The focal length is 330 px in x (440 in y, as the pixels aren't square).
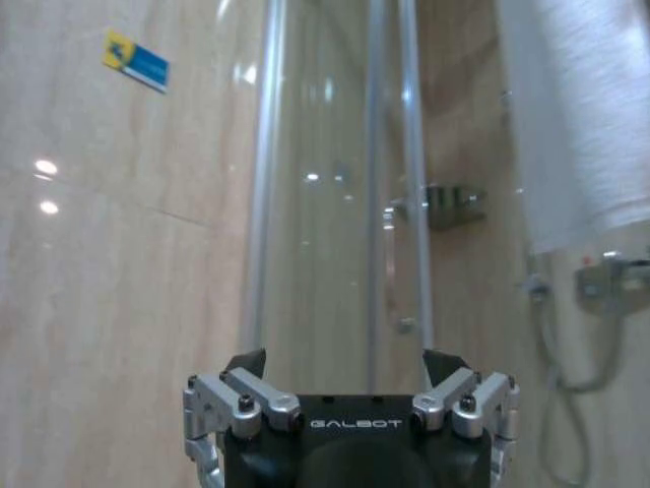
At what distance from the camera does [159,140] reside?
2.468 ft

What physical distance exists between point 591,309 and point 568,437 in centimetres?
30.3

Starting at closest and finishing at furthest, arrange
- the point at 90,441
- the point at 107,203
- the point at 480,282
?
1. the point at 90,441
2. the point at 107,203
3. the point at 480,282

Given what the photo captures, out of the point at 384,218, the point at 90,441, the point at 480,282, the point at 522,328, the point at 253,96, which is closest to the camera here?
the point at 384,218

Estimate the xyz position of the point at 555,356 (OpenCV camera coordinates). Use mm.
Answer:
(725, 259, 1054)

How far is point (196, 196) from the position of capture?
0.791 meters

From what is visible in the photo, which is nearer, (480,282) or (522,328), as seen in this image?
(522,328)

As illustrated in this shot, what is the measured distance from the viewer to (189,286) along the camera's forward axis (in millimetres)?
752

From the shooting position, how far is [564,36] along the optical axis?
1.070 feet

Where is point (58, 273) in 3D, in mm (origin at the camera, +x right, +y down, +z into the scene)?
(-498, 35, 604)

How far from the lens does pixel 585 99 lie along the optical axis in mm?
311

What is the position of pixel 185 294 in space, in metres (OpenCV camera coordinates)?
(-0.324, 0.077, 0.743)

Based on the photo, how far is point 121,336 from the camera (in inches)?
25.71

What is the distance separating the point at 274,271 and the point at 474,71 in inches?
45.30

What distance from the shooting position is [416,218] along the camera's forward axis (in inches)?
20.75

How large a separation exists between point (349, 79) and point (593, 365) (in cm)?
95.3

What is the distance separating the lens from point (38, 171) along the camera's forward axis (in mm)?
606

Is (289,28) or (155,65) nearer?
(155,65)

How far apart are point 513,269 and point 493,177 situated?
29.0cm

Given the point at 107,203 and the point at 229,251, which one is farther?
the point at 229,251

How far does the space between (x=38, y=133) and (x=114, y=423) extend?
17.03 inches

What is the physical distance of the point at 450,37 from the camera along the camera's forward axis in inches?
60.20

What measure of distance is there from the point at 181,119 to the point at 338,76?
0.385m
